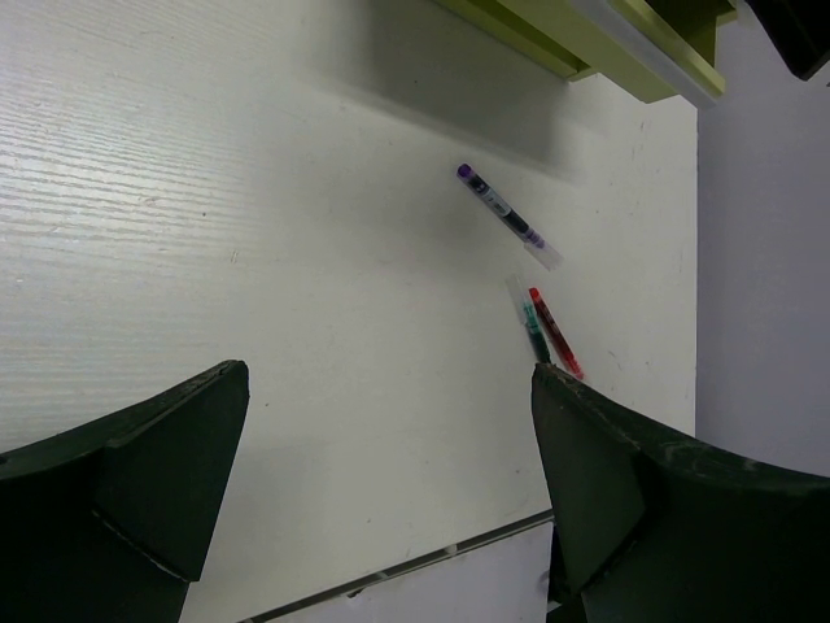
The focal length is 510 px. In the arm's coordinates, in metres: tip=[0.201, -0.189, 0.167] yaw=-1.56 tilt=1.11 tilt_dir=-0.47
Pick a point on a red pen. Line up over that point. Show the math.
Red pen: at (549, 323)
Spot straight below the gripper: (193, 356)
Error right in the image ≈ 0.305 m
Error up in the image ≈ 0.021 m
Image right, in the arm's axes = (cos(yaw), sin(yaw)) = (cos(-1.56), sin(-1.56)) = (0.011, -1.000)
Image up, in the arm's axes = (-sin(yaw), cos(yaw)) = (1.000, 0.011)
Move = error right × image right + error up × image up = 0.305 × (0.011, -1.000) + 0.021 × (1.000, 0.011) = (0.024, -0.305) m
Goal = tip + move = (0.201, -0.189) + (0.024, -0.305) = (0.225, -0.494) m
Length of the move = √(0.024² + (-0.305)²) = 0.306 m
Lined up to begin with (within 0.02 m)? 0.306 ≥ 0.02, so no
